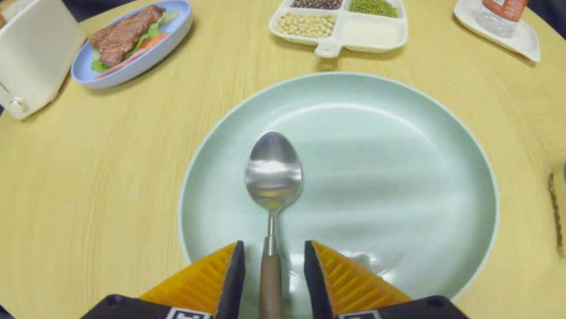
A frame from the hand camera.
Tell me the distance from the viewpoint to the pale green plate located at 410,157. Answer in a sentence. Seen from the camera, the pale green plate located at 410,157 lies at a depth of 16.9 cm.
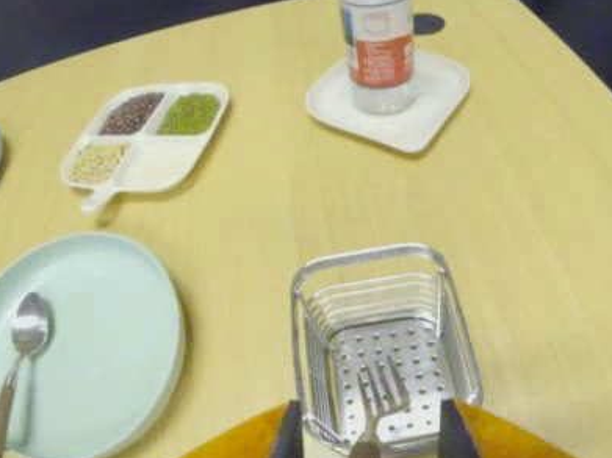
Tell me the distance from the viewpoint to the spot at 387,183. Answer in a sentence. Seen from the camera, the spot at 387,183 lies at a depth of 38.9 cm.
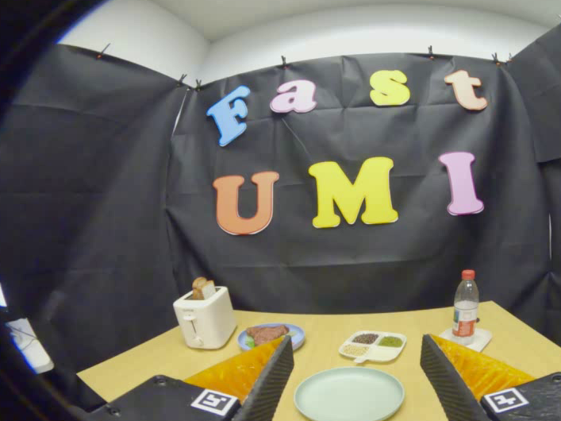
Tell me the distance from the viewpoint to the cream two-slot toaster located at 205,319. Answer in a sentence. Seen from the camera, the cream two-slot toaster located at 205,319 lies at a depth of 59.1 cm.
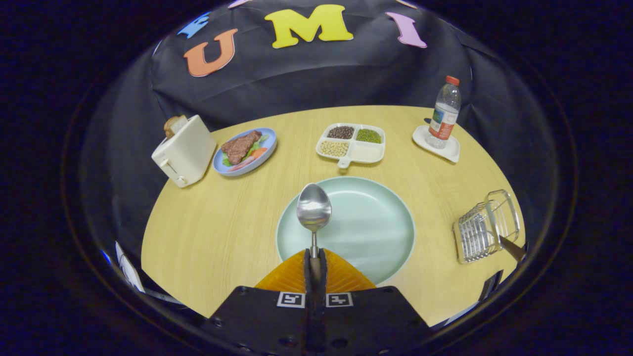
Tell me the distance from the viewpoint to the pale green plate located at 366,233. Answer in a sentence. Seen from the camera, the pale green plate located at 366,233 lies at a depth of 21.5 cm.
